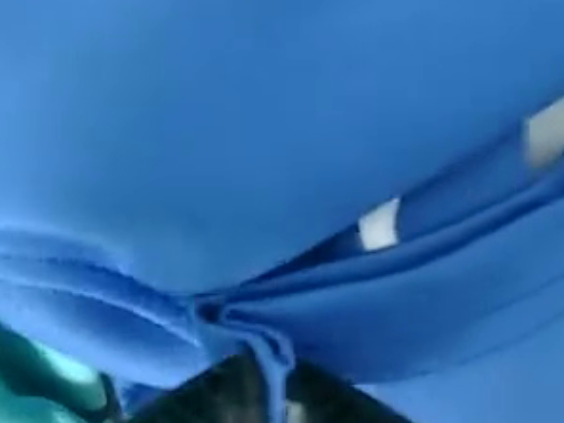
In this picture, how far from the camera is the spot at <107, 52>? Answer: about 11.9 centimetres
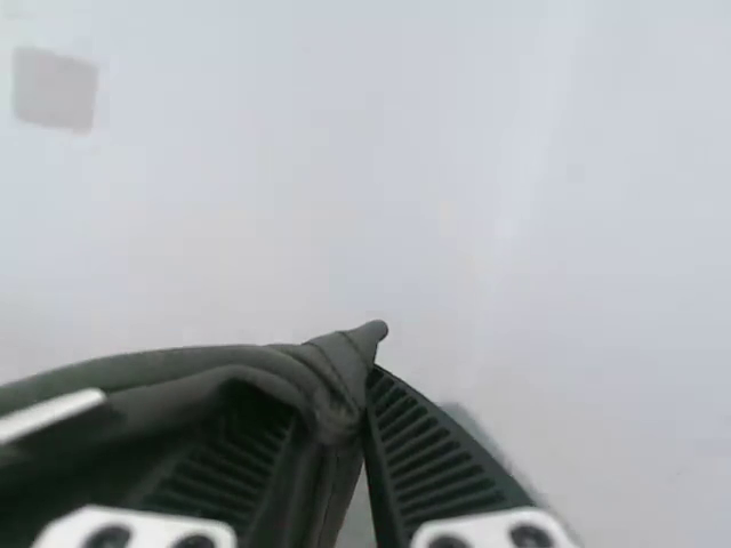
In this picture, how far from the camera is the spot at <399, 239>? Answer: about 61.4 centimetres
